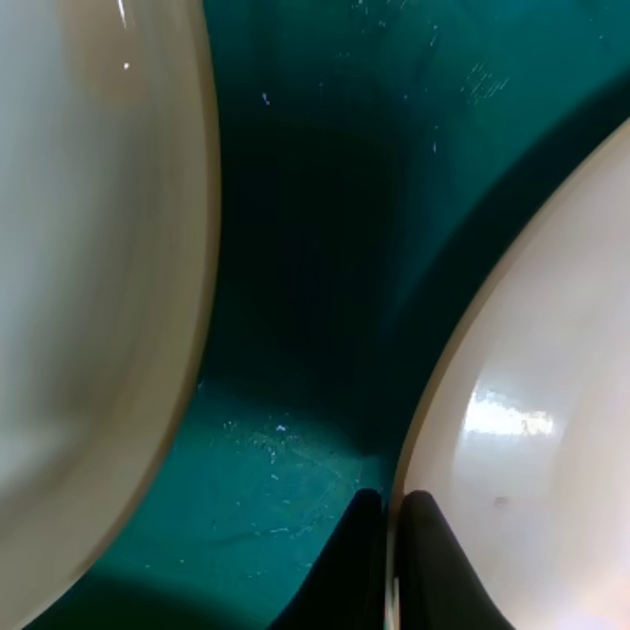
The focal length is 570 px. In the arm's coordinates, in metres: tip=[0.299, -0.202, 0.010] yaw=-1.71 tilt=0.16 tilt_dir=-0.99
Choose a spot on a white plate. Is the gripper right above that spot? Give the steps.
White plate: at (620, 350)
Spot straight below the gripper: (380, 470)
Error right in the picture ≈ 0.044 m
Error up in the picture ≈ 0.023 m
Picture right, in the arm's axes = (cos(yaw), sin(yaw)) = (cos(-1.71), sin(-1.71)) = (-0.139, -0.990)
Picture up, in the arm's axes = (-sin(yaw), cos(yaw)) = (0.990, -0.139)
Move = error right × picture right + error up × picture up = 0.044 × (-0.139, -0.990) + 0.023 × (0.990, -0.139) = (0.017, -0.047) m
New position = tip + move = (0.299, -0.202) + (0.017, -0.047) = (0.316, -0.249) m
Length of the move = √(0.017² + (-0.047)²) = 0.050 m
Lined up (within 0.02 m)? 0.050 ≥ 0.02, so no
